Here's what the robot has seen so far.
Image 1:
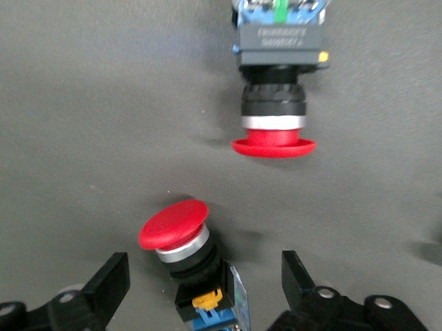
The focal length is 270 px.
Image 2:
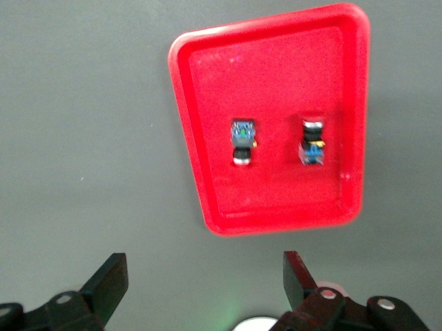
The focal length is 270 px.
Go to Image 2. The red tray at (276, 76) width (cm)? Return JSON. {"estimate_cm": 27.0}
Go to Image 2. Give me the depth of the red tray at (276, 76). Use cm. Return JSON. {"estimate_cm": 39.3}
